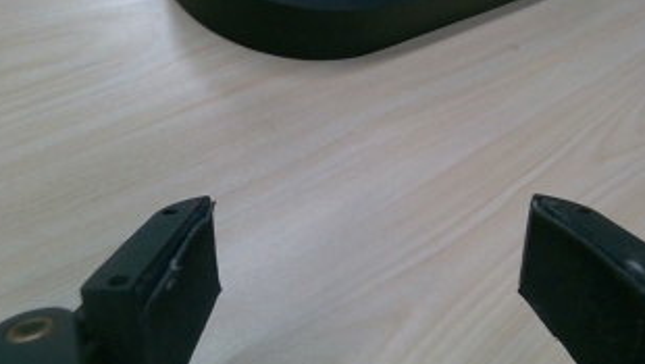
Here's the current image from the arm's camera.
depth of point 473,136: 215 mm
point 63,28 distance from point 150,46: 40 mm
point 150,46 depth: 211 mm
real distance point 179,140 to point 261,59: 62 mm
